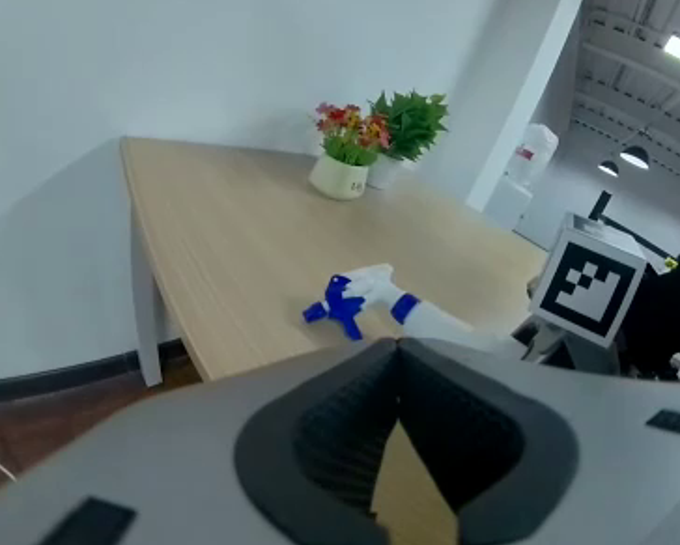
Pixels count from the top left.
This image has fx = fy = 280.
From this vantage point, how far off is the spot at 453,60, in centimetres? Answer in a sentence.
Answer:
From the viewpoint of this photo, the spot at 453,60 is 124.2 centimetres away.
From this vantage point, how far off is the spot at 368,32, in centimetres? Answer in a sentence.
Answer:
From the viewpoint of this photo, the spot at 368,32 is 83.2 centimetres away.
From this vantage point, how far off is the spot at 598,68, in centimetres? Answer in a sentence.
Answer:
From the viewpoint of this photo, the spot at 598,68 is 330.3 centimetres away.
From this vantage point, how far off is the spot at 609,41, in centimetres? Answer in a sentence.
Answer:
From the viewpoint of this photo, the spot at 609,41 is 228.7 centimetres away.
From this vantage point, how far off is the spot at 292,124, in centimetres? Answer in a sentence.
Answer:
From the viewpoint of this photo, the spot at 292,124 is 94.5 centimetres away.
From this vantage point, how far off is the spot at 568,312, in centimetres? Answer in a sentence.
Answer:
From the viewpoint of this photo, the spot at 568,312 is 18.1 centimetres away.
